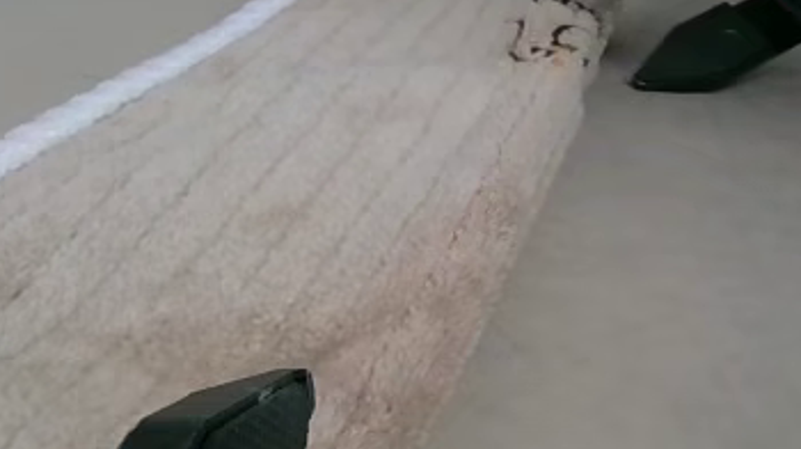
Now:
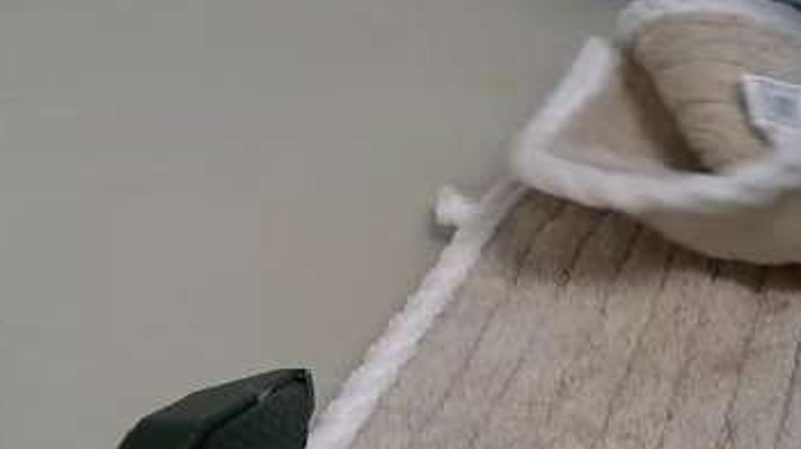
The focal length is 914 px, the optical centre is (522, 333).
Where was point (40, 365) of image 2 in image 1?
out of view
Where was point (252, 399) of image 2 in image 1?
on the gripper
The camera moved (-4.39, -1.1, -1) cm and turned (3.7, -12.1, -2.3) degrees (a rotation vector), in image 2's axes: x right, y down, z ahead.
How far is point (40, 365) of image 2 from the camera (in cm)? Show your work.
Match in image 1: out of view, so can't triangulate
Depth by eye ≈ 21.9 cm
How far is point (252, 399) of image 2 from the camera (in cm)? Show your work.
Match in image 1: it moves with the camera, so can't triangulate
Depth by eye ≈ 8.8 cm
